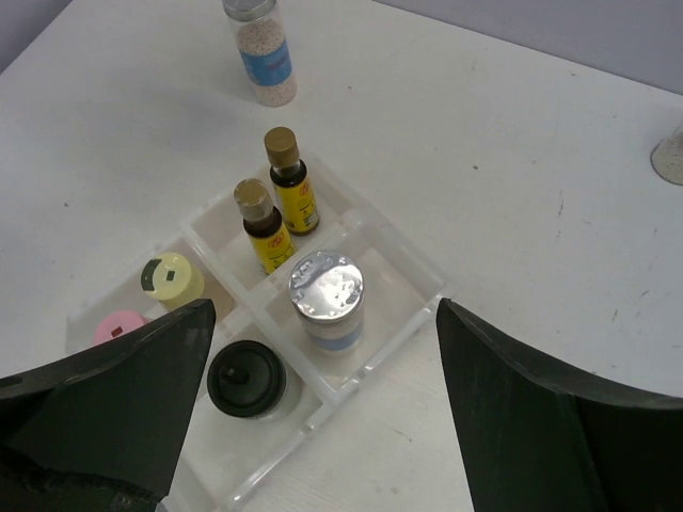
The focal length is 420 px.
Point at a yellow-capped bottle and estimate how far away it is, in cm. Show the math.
Pixel: (295, 196)
Endpoints: (274, 185), (307, 176)
Apparent size = √((307 - 274)² + (185 - 176)²) = 34 px
Physical size ≈ 3.3 cm
Depth = focal length · physical size / apparent size = 420 · 3.3 / 34 = 40.8 cm
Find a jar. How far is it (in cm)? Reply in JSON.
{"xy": [257, 26], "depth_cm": 46.4}
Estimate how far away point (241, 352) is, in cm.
34.5
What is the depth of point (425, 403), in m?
0.426
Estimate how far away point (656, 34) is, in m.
0.501
